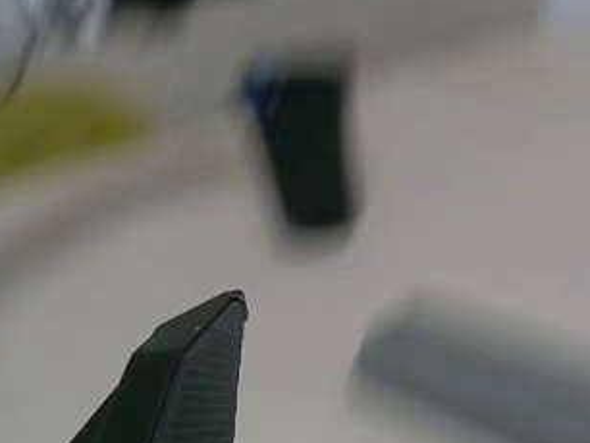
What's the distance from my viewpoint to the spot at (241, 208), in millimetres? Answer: That's 628 millimetres.
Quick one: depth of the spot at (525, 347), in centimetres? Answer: 35.1 centimetres.
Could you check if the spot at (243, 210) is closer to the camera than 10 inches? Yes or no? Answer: No.
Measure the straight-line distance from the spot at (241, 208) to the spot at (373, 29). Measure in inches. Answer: Just about 33.8 inches.
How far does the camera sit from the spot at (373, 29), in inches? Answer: It's 54.9 inches away.
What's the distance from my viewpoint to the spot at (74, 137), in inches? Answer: Around 42.9 inches.
